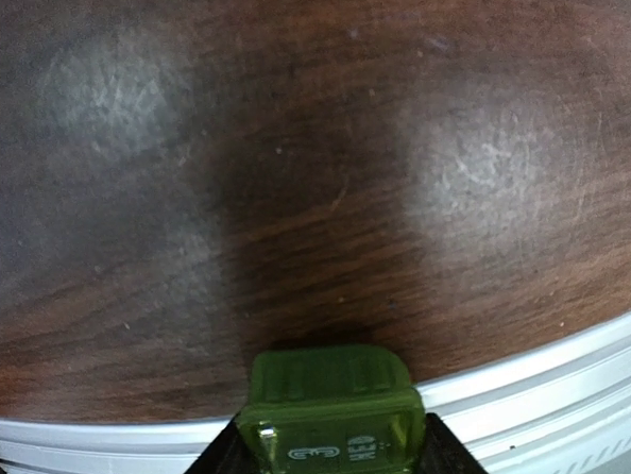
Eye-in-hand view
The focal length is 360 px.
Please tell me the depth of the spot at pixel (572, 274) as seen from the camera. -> 83 millimetres
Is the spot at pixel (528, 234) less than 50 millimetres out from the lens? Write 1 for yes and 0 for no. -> 0
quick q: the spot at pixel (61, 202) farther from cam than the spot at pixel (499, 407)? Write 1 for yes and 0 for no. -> 0
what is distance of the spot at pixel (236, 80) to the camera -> 65 millimetres
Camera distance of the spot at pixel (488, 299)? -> 86 millimetres
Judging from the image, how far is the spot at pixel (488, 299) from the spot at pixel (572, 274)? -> 28 millimetres
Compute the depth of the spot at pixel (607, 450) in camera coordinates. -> 127 millimetres
